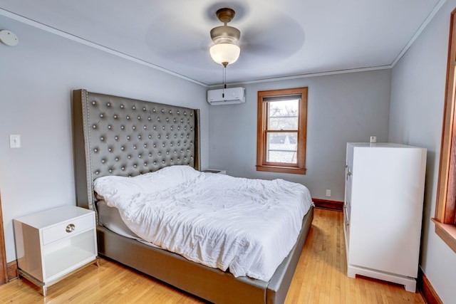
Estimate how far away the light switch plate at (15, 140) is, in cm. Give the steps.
Edges: (15, 134), (15, 148)
True span ≈ 11.7 cm
Span in pixels = 148 − 134 = 14 px
Focal length ≈ 220 px
Depth = focal length × true span ÷ span in pixels = 220 × 11.7 ÷ 14 = 183.9 cm
